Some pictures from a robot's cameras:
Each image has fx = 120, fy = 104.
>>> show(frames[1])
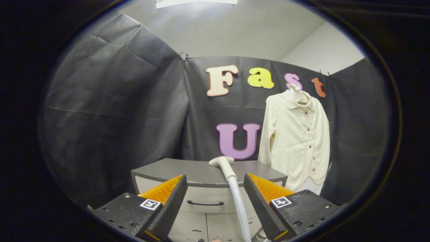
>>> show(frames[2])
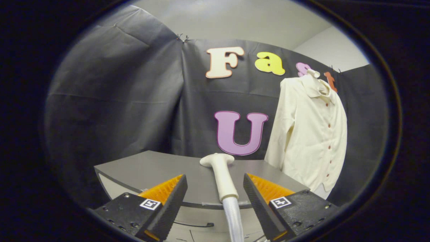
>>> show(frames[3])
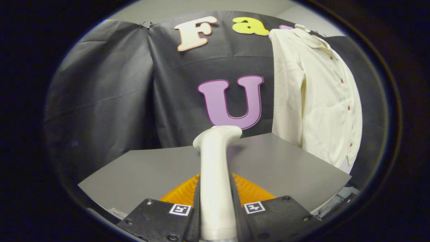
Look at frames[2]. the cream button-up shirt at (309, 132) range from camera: 297 mm
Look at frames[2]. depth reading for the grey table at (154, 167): 269 mm
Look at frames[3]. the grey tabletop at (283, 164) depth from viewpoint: 157 mm
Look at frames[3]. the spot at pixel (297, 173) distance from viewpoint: 122 mm
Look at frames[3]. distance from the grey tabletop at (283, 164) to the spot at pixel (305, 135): 101 mm
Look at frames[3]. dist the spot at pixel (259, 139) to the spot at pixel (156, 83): 535 mm
